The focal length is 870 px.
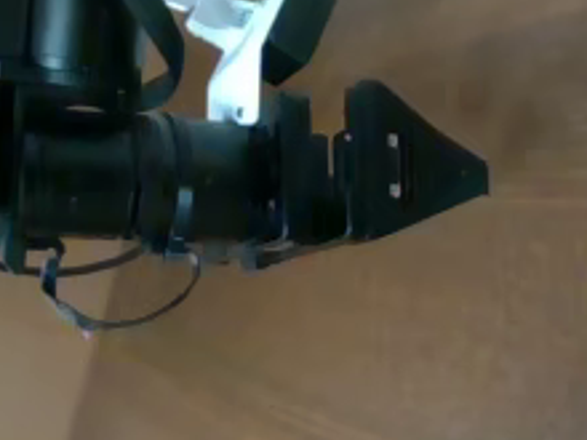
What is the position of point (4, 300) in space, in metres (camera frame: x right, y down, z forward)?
(-0.343, 0.095, 0.991)

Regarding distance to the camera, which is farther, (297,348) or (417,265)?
(297,348)

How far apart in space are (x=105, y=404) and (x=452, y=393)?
1.876ft

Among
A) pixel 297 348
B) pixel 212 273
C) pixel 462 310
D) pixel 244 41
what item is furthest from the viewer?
pixel 212 273

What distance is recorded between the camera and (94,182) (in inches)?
13.70

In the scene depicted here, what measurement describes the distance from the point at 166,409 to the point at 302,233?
477 millimetres

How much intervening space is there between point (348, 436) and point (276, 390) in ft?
0.332

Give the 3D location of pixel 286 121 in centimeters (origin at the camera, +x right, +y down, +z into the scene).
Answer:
(-0.4, -4.1, 36.6)

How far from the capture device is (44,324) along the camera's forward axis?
1.015 m

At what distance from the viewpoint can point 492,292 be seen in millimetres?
456

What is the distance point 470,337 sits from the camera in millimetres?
461

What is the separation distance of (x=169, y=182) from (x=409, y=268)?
207mm

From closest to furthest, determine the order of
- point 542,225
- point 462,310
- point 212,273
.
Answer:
point 542,225 < point 462,310 < point 212,273

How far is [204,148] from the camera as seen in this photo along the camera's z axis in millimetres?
369

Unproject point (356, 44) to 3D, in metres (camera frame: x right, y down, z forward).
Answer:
(0.045, -0.133, 0.665)

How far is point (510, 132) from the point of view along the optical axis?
1.570ft

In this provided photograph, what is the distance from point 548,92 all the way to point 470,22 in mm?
97

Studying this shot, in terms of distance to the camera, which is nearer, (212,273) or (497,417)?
(497,417)

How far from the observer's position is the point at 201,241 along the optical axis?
15.02 inches

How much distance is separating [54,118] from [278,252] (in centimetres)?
12.3

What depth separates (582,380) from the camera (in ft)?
1.288

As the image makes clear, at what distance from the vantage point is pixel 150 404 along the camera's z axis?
82.8 centimetres

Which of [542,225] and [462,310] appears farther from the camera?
[462,310]
